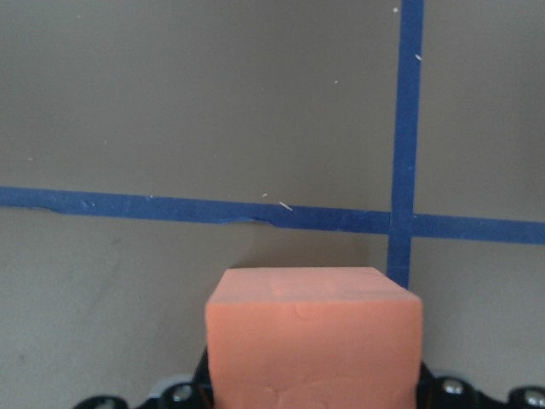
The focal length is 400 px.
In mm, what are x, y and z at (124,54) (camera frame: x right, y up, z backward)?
(-63, 64, -166)

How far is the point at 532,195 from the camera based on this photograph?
171 mm

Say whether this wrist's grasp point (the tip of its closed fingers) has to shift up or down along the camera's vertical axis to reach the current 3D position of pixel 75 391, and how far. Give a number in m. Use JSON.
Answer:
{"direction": "down", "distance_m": 0.021}

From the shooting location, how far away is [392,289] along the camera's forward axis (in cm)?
12.6

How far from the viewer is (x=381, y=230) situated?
169 mm

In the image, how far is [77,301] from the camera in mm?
166

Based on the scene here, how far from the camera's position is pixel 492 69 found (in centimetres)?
17.1

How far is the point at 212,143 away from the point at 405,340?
0.349ft

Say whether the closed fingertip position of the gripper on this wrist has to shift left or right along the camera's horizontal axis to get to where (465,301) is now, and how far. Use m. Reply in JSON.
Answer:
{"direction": "right", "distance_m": 0.071}

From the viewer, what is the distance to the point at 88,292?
0.546ft

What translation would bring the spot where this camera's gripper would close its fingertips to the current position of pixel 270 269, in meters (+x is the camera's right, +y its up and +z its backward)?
(-0.014, 0.031, -0.004)

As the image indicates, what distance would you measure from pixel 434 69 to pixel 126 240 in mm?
151

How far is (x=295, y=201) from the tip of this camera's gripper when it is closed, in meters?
0.060

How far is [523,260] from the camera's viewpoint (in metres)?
0.171

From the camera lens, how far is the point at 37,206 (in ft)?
0.543

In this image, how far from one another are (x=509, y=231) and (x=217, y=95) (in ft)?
0.455

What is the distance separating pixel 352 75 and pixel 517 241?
10.1cm

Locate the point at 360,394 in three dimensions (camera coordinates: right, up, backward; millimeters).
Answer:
(24, -52, -110)

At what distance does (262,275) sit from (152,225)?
2.09 inches

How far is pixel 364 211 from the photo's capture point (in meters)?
0.169

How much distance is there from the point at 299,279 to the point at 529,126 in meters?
0.122

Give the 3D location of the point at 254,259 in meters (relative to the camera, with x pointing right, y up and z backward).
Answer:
(-0.008, -0.023, -0.168)
